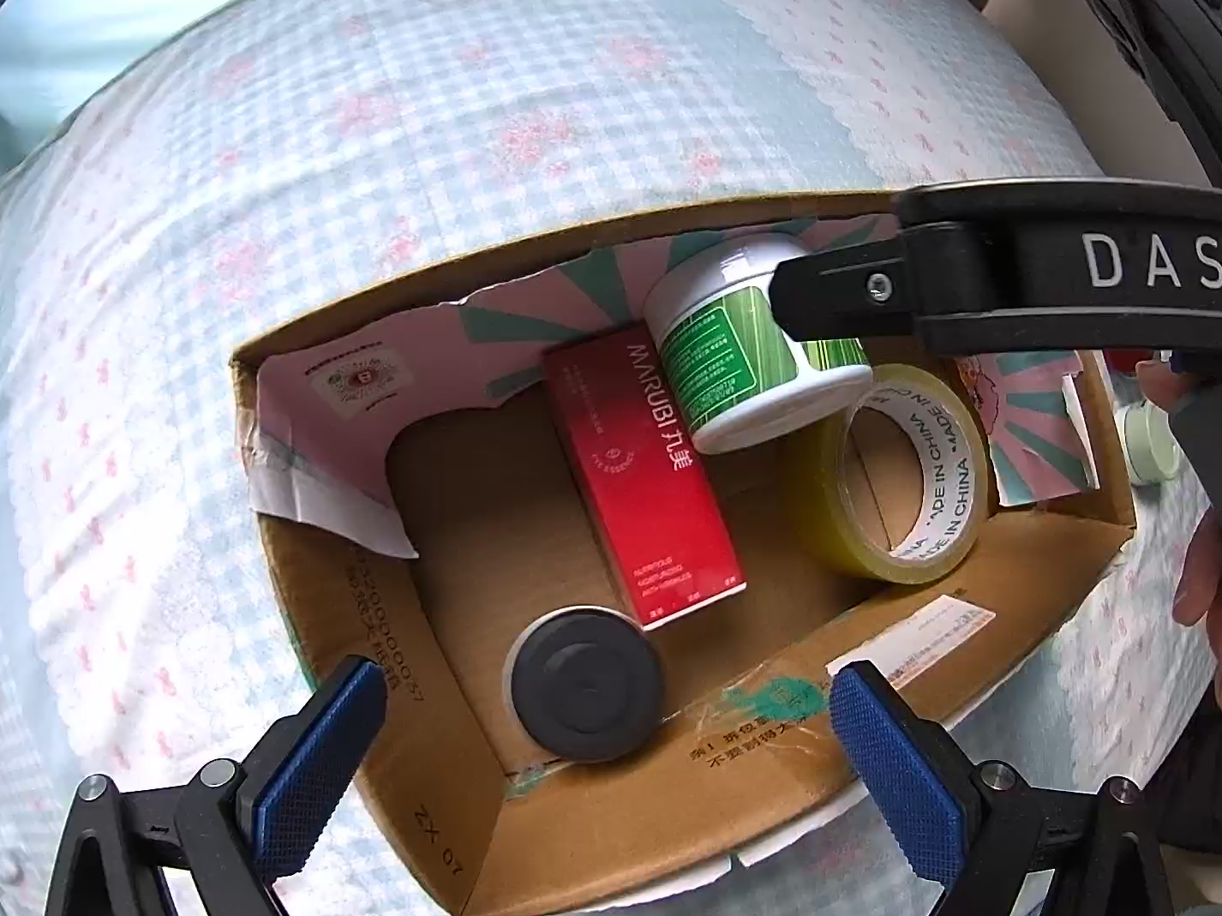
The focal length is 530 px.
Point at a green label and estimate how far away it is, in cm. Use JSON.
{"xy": [739, 356], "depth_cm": 14.7}
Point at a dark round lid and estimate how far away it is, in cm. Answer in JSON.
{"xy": [585, 684], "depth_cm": 16.6}
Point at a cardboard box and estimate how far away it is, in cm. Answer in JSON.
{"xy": [438, 759], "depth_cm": 14.8}
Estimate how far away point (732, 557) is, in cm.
18.5
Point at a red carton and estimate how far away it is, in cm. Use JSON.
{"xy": [644, 477], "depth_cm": 18.3}
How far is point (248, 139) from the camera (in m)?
0.206
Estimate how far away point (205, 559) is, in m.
0.193
